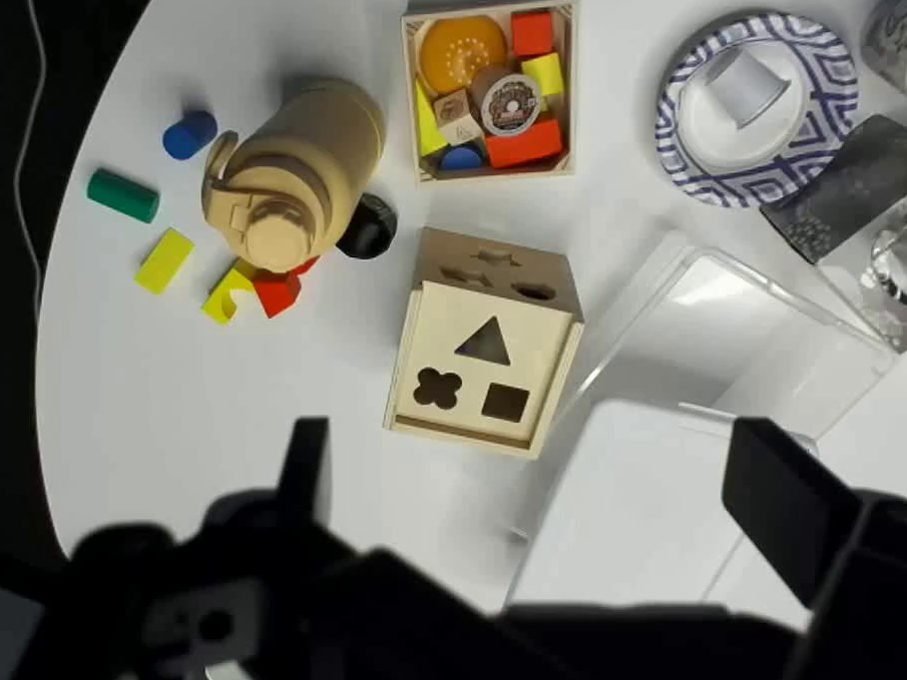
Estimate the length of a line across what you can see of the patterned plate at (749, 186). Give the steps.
Real size ≈ 14.8 cm
Edges: (680, 62), (831, 158)
Size in pixels = √((831 − 680)² + (158 − 62)²) = 179 px
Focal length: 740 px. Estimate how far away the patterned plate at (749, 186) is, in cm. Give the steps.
Distance = focal length × real size / size in pixels = 740 × 14.8 / 179 = 61.2 cm
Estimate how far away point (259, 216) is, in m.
0.453
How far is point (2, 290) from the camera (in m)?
1.669
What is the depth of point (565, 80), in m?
0.584
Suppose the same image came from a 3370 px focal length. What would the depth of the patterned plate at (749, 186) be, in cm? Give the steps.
Distance = focal length × real size / size in pixels = 3370 × 14.8 / 179 = 278.6 cm
